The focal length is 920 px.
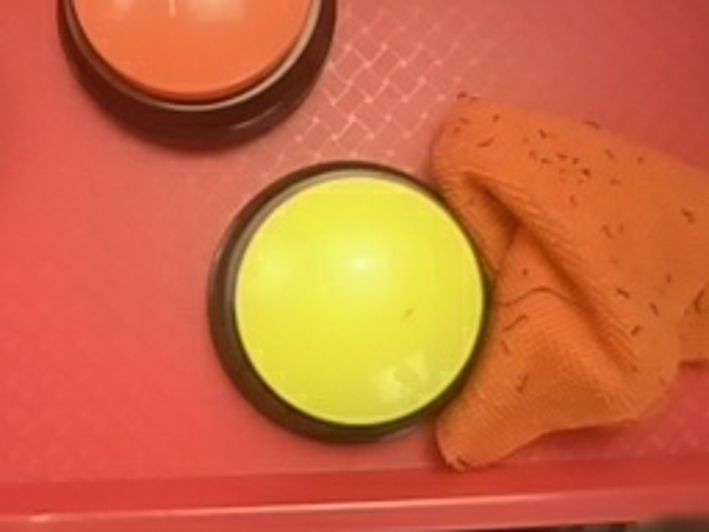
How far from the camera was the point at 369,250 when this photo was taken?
0.260 meters

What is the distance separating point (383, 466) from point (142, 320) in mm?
89

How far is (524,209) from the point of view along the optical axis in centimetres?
26.3

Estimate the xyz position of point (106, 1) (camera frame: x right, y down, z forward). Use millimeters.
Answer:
(-71, -77, 264)

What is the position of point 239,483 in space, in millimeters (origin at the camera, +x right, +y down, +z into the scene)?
(-35, 67, 279)

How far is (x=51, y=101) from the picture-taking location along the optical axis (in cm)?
29.0

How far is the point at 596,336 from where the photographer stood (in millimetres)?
264

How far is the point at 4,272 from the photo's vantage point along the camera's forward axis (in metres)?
0.281

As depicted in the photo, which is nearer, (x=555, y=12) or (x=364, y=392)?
(x=364, y=392)

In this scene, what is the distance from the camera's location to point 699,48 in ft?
1.042

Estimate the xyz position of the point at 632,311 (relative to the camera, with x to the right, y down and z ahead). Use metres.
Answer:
(0.077, 0.013, 0.259)

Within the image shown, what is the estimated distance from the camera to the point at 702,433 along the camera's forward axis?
0.988 ft

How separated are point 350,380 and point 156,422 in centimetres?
6.6

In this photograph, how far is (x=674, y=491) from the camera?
284 mm

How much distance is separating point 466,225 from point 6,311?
0.474 feet

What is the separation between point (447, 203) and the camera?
27.8 centimetres

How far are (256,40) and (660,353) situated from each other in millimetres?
146

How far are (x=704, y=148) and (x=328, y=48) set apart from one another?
0.128m
